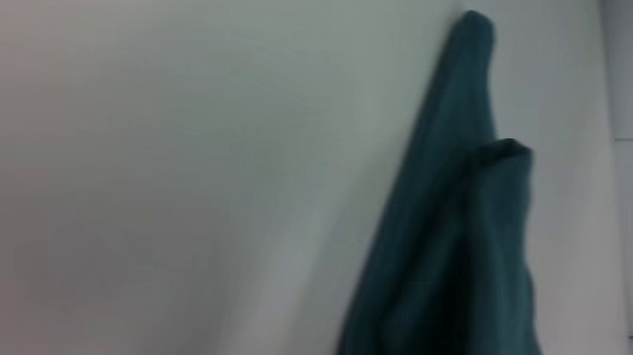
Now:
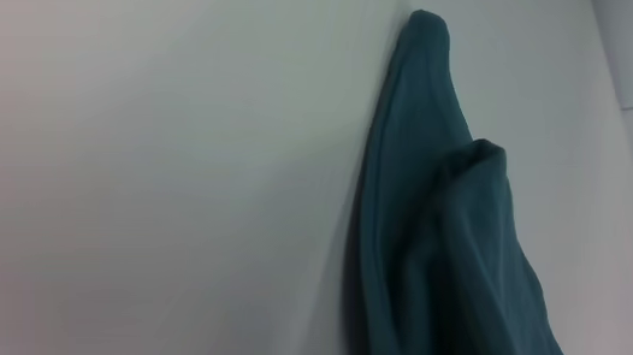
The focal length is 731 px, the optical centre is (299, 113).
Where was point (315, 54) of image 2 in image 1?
[386, 37]
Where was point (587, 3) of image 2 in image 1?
[598, 33]
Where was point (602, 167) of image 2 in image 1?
[589, 192]
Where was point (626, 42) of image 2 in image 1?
[627, 77]
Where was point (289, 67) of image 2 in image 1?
[366, 45]
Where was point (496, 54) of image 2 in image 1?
[520, 67]
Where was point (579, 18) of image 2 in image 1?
[589, 46]
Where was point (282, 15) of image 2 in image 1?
out of view
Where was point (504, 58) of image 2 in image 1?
[526, 71]
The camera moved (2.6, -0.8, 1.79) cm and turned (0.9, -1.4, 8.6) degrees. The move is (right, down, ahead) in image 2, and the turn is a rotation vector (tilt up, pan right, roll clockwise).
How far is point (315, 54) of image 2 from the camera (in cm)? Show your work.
Same point in image 1: (386, 37)
Lens distortion: small
Corrected for the turn = (386, 37) rotated by (-0.9, 1.4, -8.6) degrees = (392, 35)
Parallax in x = 392 - 315 = 77 px
Pixels from centre = 392 - 299 = 93 px
Depth = (focal length × move right - pixels from centre × move ahead) / parallax = (731 × 2.6 - 93 × 1.79) / 77 = (1900.6 - 166.47) / 77 = 1734.13 / 77 = 22.5 cm
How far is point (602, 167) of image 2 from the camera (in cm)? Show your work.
Same point in image 1: (589, 192)
Lens distortion: small
Corrected for the turn = (589, 192) rotated by (-0.9, 1.4, -8.6) degrees = (620, 158)
Parallax in x = 620 - 602 = 18 px
Pixels from centre = 620 - 299 = 321 px
Depth = (focal length × move right - pixels from centre × move ahead) / parallax = (731 × 2.6 - 321 × 1.79) / 18 = (1900.6 - 574.59) / 18 = 1326.01 / 18 = 73.7 cm
